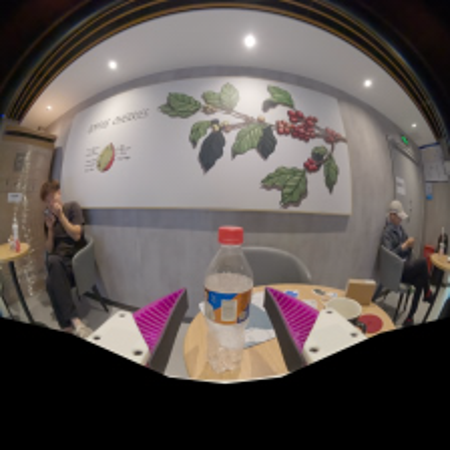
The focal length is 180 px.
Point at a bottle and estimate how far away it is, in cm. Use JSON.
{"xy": [228, 278], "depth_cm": 19.2}
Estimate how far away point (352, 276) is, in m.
1.400
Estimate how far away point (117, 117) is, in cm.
117.3
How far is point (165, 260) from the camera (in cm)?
136.8
